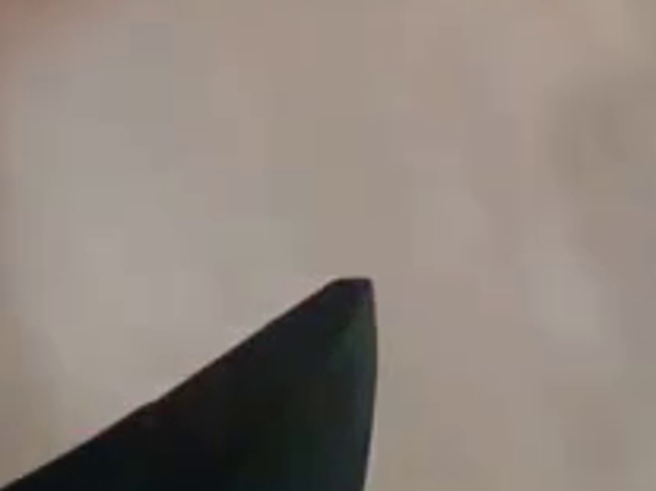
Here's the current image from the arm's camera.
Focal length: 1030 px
[request] How far off is the surface at (71,388) from whoever took this picture (centimetres)? Reply in plain English.
[reply] In camera coordinates, the surface at (71,388) has a depth of 18.5cm.
[request] What is the Euclidean distance between the surface at (7,191) and the surface at (499,251) (centimetres)? Reply in plain English.
[reply] distance from the surface at (7,191) to the surface at (499,251) is roughly 9.2cm
[request] distance from the surface at (388,251) to the surface at (137,213) (centimetres)? Reply in plain English.
[reply] As the crow flies, the surface at (388,251) to the surface at (137,213) is 4.7cm.
[request] Between the surface at (451,112) and the surface at (71,388), how far is it (centimetres)? Reply in plain English.
[reply] Measured in 3D, the distance from the surface at (71,388) to the surface at (451,112) is 8.9cm.
[request] If I'm looking through this camera, how far away is the surface at (451,112) (centimetres)? Reply in plain English.
[reply] Along the camera's viewing axis, the surface at (451,112) is 20.9cm out.
[request] depth of the surface at (426,83)
(Unit: centimetres) Reply in plain English.
[reply] The camera sees the surface at (426,83) at a depth of 20.9cm.
[request] Tell me how far into the scene the surface at (499,251) sits, measured from the camera. (Unit: centimetres) Reply in plain English.
[reply] The scene depth at the surface at (499,251) is 20.7cm.
[request] Need depth of the surface at (388,251) from the camera. (Unit: centimetres) Reply in plain English.
[reply] The surface at (388,251) appears at a camera distance of 20.2cm.
